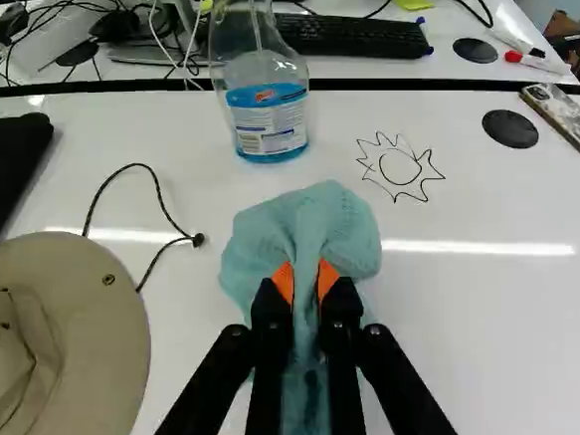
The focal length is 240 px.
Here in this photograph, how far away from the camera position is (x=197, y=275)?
11.36 inches

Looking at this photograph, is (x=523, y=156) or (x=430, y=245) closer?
(x=430, y=245)

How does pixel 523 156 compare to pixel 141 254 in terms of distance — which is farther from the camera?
pixel 523 156

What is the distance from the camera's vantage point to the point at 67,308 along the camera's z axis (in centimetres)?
26.7

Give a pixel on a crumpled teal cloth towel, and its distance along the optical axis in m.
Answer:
[303,221], 0.156 m

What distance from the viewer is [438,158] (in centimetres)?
35.5

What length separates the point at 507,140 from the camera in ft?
1.188

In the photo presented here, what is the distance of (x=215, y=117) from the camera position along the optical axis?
41.8 cm

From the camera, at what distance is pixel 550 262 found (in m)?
0.269

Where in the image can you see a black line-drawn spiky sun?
(399,166)

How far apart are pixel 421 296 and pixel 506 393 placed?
11.9 centimetres

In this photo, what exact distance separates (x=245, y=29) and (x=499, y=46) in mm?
571

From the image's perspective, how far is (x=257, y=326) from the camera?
111 mm

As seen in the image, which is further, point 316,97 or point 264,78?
point 316,97

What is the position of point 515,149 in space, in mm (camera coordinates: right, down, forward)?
(356, -107, 355)

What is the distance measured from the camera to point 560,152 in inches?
13.71

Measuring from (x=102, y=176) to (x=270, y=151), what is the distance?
0.833ft

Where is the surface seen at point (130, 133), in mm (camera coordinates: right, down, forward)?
(-261, -137, 409)

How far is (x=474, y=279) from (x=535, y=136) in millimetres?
290
